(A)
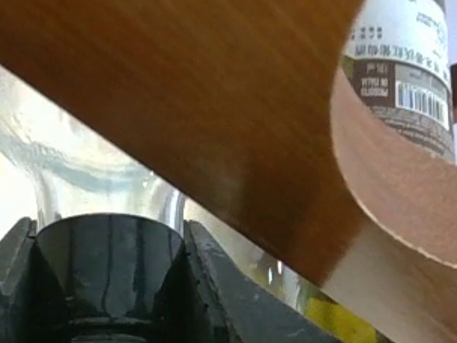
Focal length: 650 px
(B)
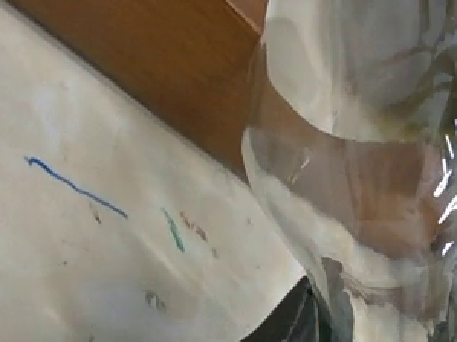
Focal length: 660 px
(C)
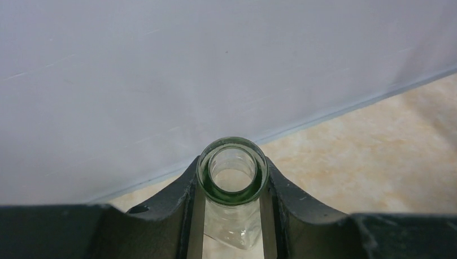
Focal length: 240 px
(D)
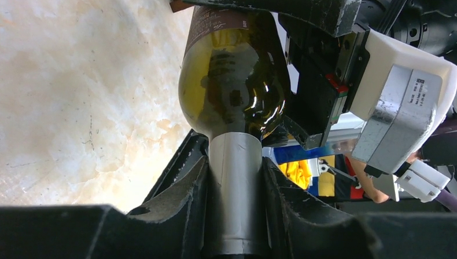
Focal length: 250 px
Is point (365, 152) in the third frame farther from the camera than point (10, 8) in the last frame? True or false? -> true
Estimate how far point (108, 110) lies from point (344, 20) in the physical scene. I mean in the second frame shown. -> ~6.6 centimeters
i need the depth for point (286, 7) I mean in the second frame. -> ~12.9 centimeters
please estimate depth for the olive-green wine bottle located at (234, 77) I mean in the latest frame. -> ~13.8 centimeters
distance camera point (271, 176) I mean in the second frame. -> ~12.4 centimeters
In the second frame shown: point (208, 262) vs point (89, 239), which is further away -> point (208, 262)
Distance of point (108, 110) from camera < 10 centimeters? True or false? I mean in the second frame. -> false
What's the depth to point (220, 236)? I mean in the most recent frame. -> ~9.7 centimeters
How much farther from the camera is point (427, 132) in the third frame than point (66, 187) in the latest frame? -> 18.5 centimeters
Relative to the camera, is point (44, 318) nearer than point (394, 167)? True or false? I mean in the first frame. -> false
